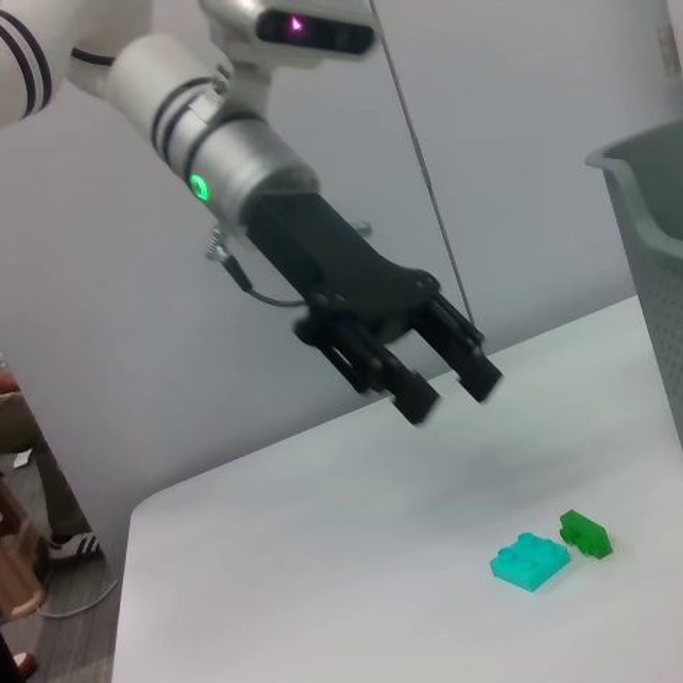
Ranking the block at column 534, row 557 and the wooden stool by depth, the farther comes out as the wooden stool.
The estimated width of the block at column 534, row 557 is 0.03 m.
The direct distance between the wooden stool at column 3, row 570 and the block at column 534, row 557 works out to 2.38 m.
